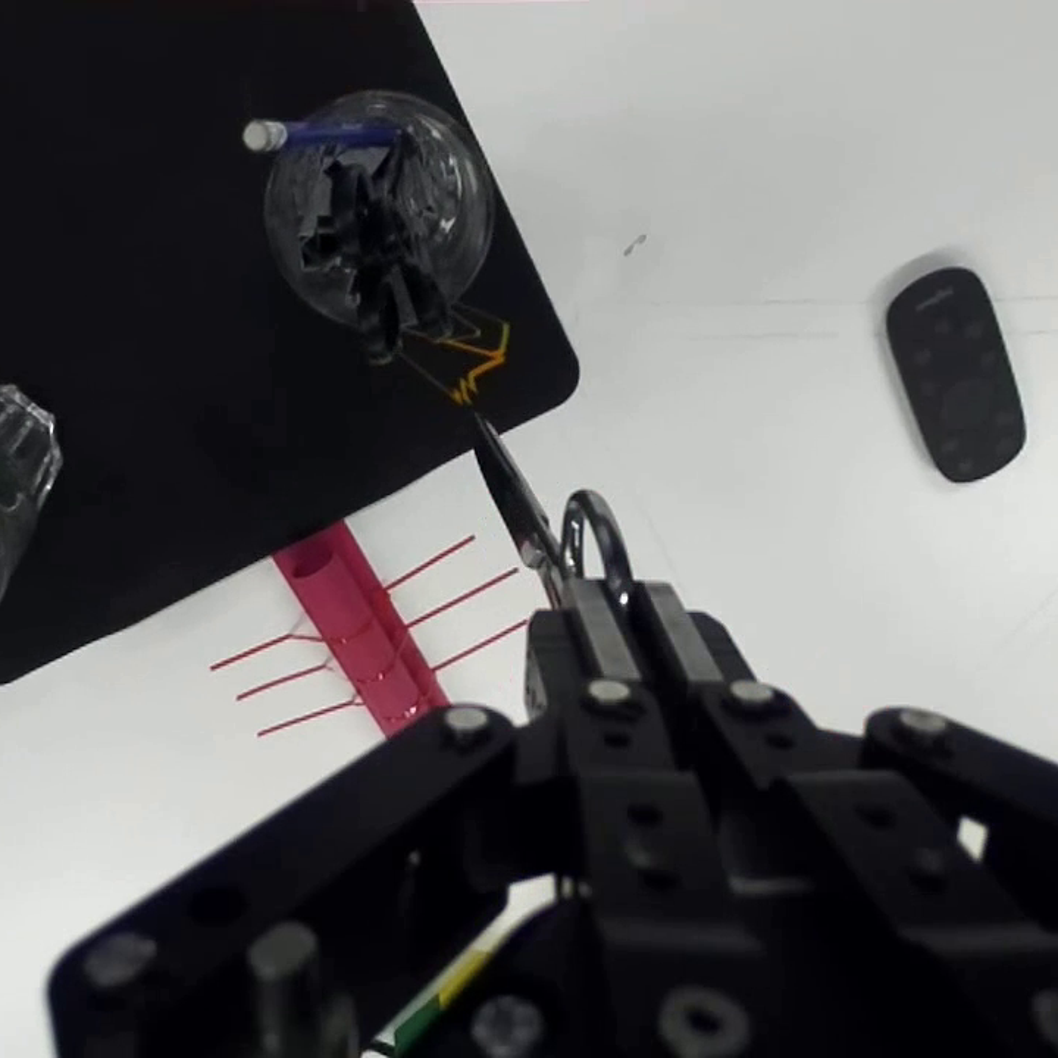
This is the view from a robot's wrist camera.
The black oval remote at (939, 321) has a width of 5.1 cm.
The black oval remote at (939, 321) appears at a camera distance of 49.5 cm.
